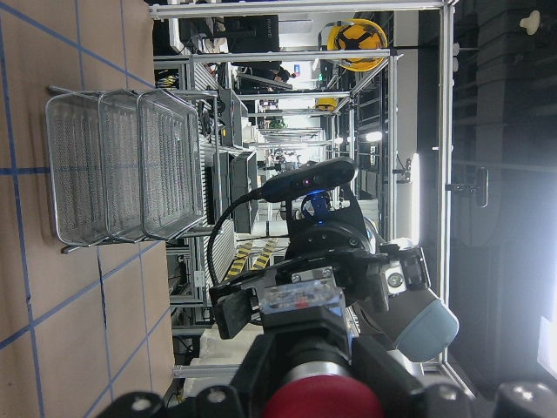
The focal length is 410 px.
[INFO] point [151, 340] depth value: 1145 mm
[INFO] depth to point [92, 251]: 827 mm
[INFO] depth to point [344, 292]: 279 mm
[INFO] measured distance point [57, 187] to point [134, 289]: 419 mm
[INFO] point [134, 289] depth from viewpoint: 1037 mm
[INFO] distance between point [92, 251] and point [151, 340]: 427 mm
